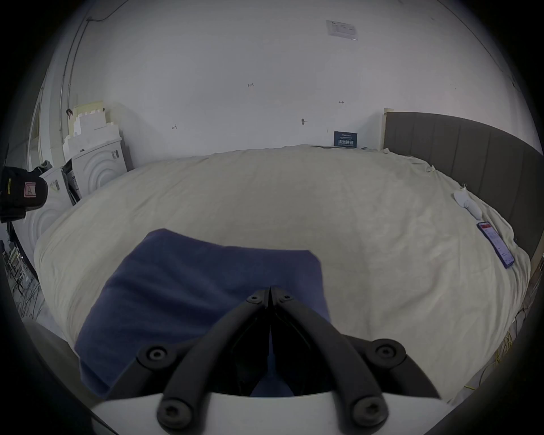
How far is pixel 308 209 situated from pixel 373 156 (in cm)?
59.7

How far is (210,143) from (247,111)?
359mm

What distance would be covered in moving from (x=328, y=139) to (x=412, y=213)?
931 millimetres

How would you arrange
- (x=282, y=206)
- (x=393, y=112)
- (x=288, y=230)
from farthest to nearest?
1. (x=393, y=112)
2. (x=282, y=206)
3. (x=288, y=230)

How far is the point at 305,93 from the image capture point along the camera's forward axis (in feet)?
2.764

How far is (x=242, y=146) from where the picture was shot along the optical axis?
1062 mm

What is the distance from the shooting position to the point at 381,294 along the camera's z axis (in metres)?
0.136

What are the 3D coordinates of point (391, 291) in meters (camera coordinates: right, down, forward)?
(0.133, 0.083, 0.136)

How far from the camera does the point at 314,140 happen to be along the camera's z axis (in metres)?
1.011

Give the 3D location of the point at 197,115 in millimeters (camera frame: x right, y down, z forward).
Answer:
(-546, -749, 946)

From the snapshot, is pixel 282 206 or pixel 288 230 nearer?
pixel 288 230

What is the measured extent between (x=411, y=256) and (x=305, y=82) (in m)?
1.138

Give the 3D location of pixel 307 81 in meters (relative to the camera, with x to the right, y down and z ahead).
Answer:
(0.231, -0.899, 0.793)

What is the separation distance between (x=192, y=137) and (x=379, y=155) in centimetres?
124.4

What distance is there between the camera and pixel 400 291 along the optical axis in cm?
13.2

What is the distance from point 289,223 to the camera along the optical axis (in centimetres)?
25.4

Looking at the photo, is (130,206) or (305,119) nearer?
(130,206)

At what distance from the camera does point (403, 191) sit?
32.1 cm

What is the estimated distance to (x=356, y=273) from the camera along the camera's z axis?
16.6 centimetres

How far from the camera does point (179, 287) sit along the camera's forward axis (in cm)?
14.4

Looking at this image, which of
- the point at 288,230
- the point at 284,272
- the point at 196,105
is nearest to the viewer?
the point at 284,272

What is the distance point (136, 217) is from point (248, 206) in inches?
11.02
